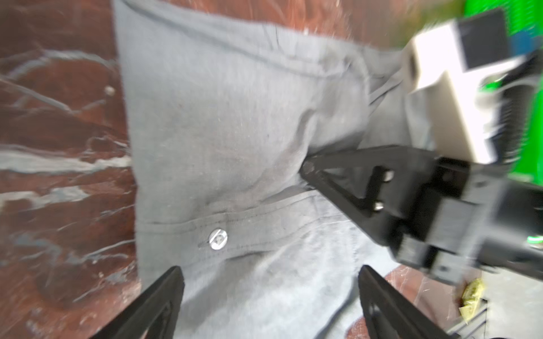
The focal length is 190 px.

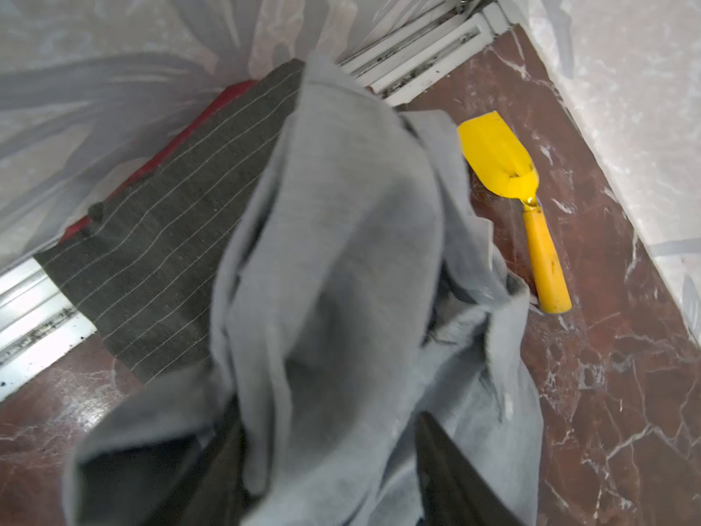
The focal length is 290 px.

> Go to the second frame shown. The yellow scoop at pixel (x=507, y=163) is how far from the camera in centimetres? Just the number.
28.9
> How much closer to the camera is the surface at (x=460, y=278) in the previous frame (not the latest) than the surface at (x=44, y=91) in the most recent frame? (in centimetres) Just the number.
3.1
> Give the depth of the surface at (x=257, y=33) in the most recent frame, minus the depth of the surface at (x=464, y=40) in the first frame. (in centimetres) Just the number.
8.7
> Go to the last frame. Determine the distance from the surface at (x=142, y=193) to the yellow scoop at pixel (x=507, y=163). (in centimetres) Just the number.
29.9
